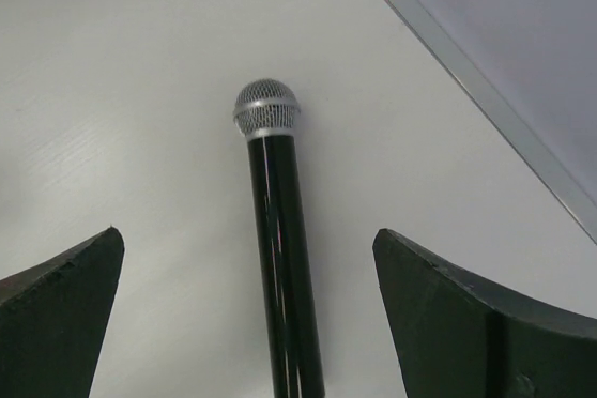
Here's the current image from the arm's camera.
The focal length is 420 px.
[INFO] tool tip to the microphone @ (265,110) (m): 0.16
